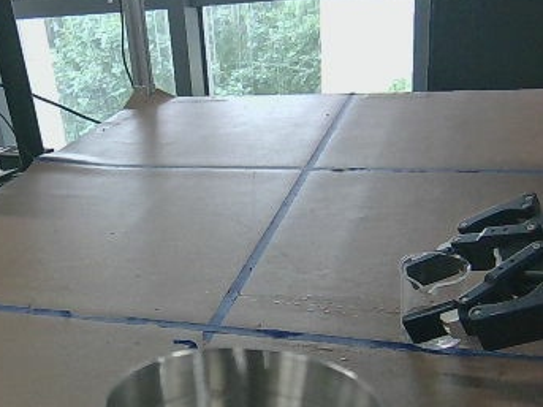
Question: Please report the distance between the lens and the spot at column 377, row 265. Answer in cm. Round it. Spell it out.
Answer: Sixty-nine centimetres.

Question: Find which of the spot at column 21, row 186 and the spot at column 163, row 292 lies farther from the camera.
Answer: The spot at column 21, row 186.

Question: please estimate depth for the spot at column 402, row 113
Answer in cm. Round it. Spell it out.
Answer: One hundred eighteen centimetres.

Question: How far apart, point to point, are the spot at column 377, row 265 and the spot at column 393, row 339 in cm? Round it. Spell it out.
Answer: Thirteen centimetres.

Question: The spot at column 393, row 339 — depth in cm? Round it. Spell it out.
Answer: Fifty-seven centimetres.

